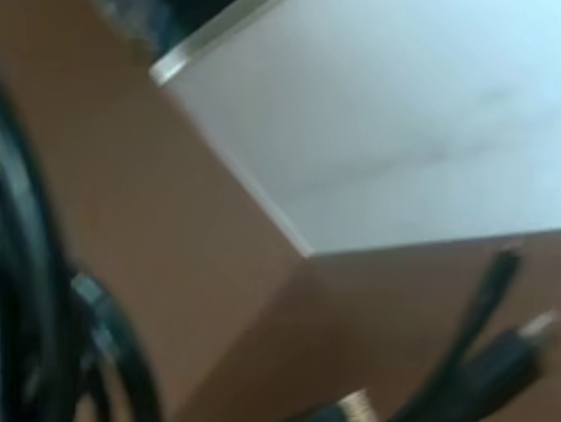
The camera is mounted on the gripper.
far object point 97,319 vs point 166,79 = point 166,79
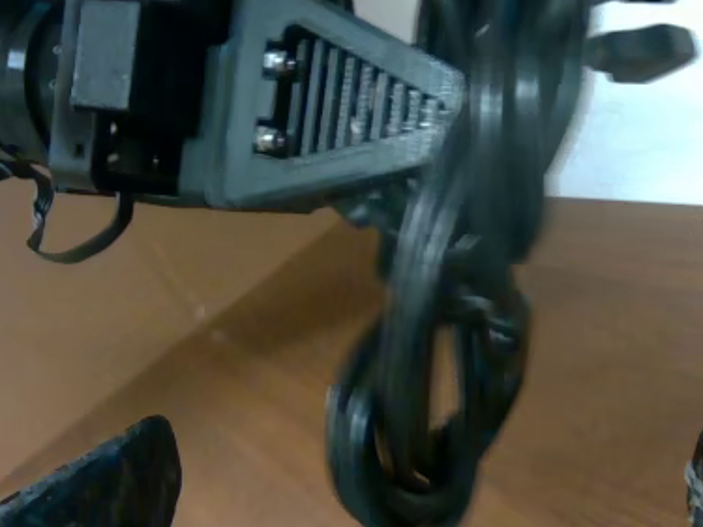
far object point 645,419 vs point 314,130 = point 645,419
